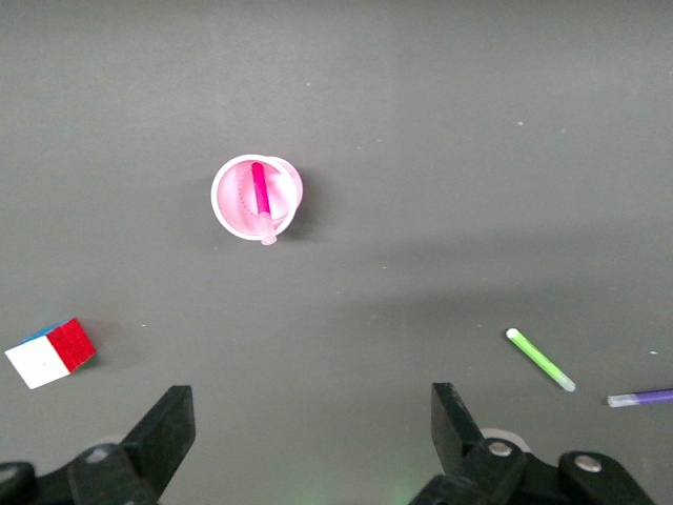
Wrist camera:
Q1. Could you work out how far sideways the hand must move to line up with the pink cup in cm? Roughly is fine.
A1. left 12

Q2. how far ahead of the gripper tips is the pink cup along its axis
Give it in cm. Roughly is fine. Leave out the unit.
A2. 34

